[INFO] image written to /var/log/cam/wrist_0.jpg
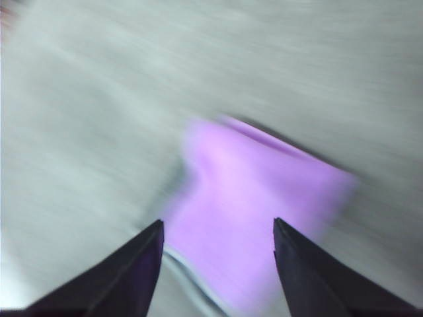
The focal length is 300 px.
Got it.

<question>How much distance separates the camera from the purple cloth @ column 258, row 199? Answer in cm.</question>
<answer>Approximately 20 cm</answer>
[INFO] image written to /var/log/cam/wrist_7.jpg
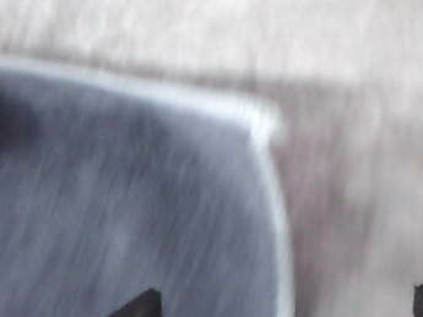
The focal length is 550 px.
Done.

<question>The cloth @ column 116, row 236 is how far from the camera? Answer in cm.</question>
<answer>Approximately 22 cm</answer>
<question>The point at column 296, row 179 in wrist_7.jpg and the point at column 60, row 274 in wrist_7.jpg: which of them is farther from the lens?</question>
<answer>The point at column 60, row 274 in wrist_7.jpg</answer>
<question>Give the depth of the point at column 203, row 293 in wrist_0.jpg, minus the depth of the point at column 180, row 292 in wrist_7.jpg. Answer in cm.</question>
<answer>5 cm</answer>
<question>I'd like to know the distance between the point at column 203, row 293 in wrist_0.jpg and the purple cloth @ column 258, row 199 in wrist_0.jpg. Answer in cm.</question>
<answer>Approximately 9 cm</answer>
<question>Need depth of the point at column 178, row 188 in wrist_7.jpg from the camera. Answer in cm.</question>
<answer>Approximately 20 cm</answer>
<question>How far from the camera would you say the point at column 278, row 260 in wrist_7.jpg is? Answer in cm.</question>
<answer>Approximately 16 cm</answer>
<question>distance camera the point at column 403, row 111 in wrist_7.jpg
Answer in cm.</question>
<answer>Approximately 15 cm</answer>
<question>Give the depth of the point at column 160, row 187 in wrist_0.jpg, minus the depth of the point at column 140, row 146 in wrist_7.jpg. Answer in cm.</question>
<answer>7 cm</answer>
